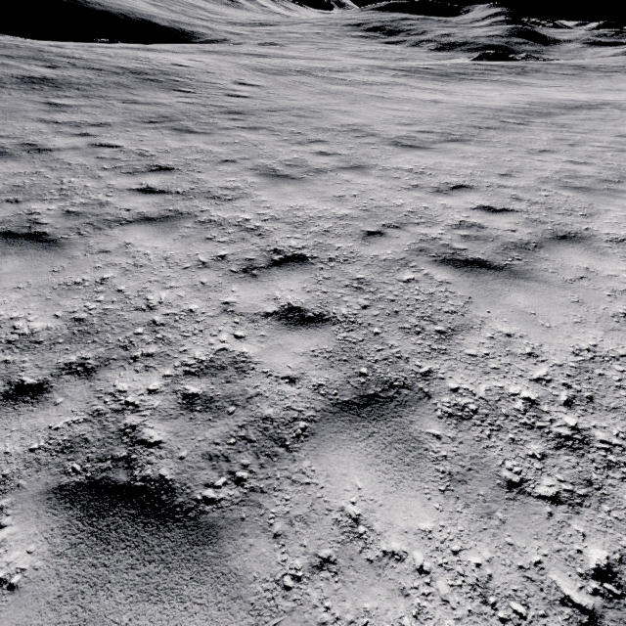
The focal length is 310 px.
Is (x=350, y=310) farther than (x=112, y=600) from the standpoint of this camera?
Yes

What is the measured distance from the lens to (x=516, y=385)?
2.55 m

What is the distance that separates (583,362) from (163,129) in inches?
396

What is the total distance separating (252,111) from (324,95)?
5.27m

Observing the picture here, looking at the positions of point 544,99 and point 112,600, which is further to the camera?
point 544,99

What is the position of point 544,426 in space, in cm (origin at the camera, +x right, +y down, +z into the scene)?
(168, 83, 227)

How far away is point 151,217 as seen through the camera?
15.5ft

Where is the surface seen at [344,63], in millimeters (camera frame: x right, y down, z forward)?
(2790, -21932, 27469)

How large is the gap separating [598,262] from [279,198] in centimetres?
463

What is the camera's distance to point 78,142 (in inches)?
283

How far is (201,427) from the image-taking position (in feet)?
7.44

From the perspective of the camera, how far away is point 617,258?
4.02m

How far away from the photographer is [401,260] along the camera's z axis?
397 centimetres

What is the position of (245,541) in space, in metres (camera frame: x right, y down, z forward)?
(-0.38, 1.30, 1.78)

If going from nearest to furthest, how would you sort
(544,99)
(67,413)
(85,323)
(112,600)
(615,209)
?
(112,600)
(67,413)
(85,323)
(615,209)
(544,99)

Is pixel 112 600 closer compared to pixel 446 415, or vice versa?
pixel 112 600

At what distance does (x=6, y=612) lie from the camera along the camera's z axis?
60.8 inches

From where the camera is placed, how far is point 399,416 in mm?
2367

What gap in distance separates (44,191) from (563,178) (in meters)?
9.66

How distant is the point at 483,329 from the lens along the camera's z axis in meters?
3.08

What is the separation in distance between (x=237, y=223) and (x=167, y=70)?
55.0ft

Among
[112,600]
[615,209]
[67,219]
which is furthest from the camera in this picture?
[615,209]

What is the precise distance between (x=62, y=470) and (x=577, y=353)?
4.12 m
